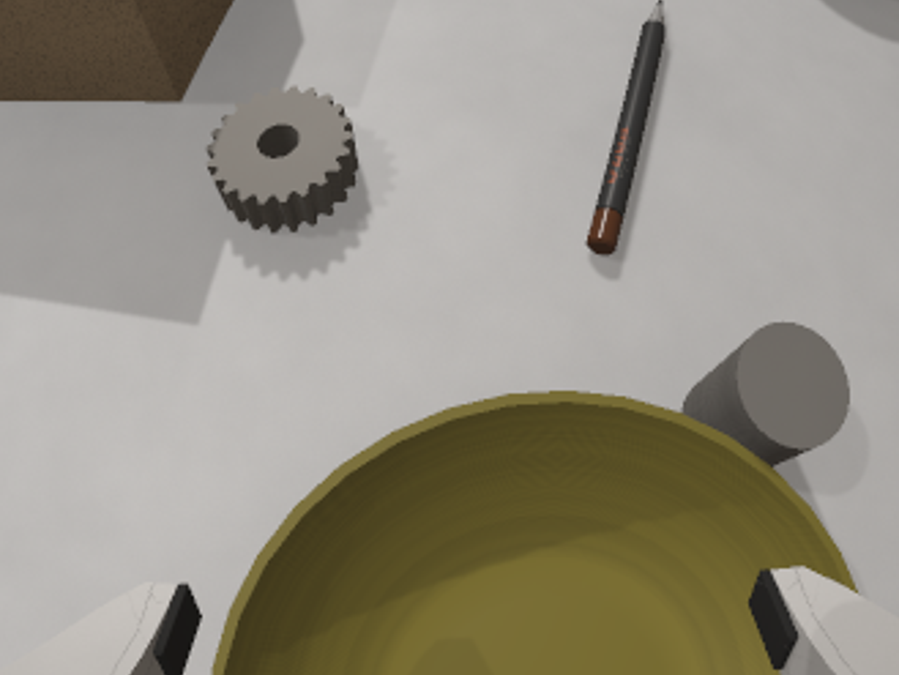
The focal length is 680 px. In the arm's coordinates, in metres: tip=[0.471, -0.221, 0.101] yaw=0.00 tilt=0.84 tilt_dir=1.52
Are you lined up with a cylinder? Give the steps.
Cylinder: pixel (774, 392)
Spot straight below the gripper: (462, 600)
Offset right in the image ~ 0.081 m
Offset up in the image ~ 0.048 m
Image right, in the arm's axes = (cos(yaw), sin(yaw)) = (cos(0.00), sin(0.00)) = (1.000, 0.000)
Image up, in the arm's axes = (-sin(yaw), cos(yaw)) = (0.000, 1.000)
Move = offset right * image right + offset up * image up = 0.081 * (1.000, 0.000) + 0.048 * (0.000, 1.000) = (0.081, 0.048) m
New position = tip + move = (0.471, -0.221) + (0.081, 0.048) = (0.552, -0.173) m
Distance to move = sqrt(0.081**2 + 0.048**2) = 0.094 m
Lined up (within 0.02 m)? 0.094 >= 0.02, so no
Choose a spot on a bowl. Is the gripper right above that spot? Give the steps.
Bowl: pixel (515, 618)
Spot straight below the gripper: (462, 600)
Offset right in the image ~ 0.014 m
Offset up in the image ~ -0.005 m
Image right, in the arm's axes = (cos(yaw), sin(yaw)) = (cos(0.00), sin(0.00)) = (1.000, 0.000)
Image up, in the arm's axes = (-sin(yaw), cos(yaw)) = (0.000, 1.000)
Move = offset right * image right + offset up * image up = 0.014 * (1.000, 0.000) + (-0.005) * (0.000, 1.000) = (0.014, -0.005) m
New position = tip + move = (0.471, -0.221) + (0.014, -0.005) = (0.485, -0.226) m
Distance to move = sqrt(0.014**2 + (-0.005)**2) = 0.015 m
Lined up (within 0.02 m)? 0.015 < 0.02, so yes
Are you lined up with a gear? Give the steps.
Gear: pixel (288, 178)
Spot straight below the gripper: (462, 600)
Offset right in the image ~ -0.053 m
Offset up in the image ~ 0.129 m
Image right, in the arm's axes = (cos(yaw), sin(yaw)) = (cos(0.00), sin(0.00)) = (1.000, 0.000)
Image up, in the arm's axes = (-sin(yaw), cos(yaw)) = (0.000, 1.000)
Move = offset right * image right + offset up * image up = -0.053 * (1.000, 0.000) + 0.129 * (0.000, 1.000) = (-0.053, 0.129) m
New position = tip + move = (0.471, -0.221) + (-0.053, 0.129) = (0.418, -0.092) m
Distance to move = sqrt((-0.053)**2 + 0.129**2) = 0.139 m
Lined up (within 0.02 m)? 0.139 >= 0.02, so no
